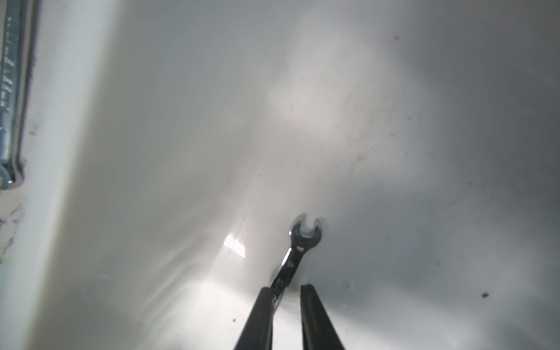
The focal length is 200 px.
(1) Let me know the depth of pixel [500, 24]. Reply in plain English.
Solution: Roughly 7.3 cm from the viewpoint.
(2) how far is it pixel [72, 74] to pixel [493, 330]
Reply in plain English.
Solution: Somewhere around 22.5 cm.
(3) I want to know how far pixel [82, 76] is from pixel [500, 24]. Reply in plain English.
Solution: approx 16.8 cm
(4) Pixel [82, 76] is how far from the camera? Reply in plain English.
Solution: Depth: 8.4 cm.
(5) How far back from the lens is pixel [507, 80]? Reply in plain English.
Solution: The depth is 7.6 cm.
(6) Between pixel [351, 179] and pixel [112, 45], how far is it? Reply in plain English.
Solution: 11.4 cm
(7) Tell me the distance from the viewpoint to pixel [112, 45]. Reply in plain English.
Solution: I'd say 8.1 cm.
